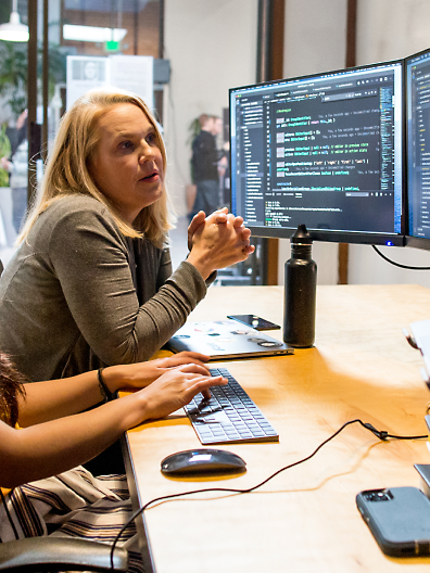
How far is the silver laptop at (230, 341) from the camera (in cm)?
135.0
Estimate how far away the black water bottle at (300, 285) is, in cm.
131.1
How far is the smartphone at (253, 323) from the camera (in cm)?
156.0
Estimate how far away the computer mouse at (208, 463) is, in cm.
72.3
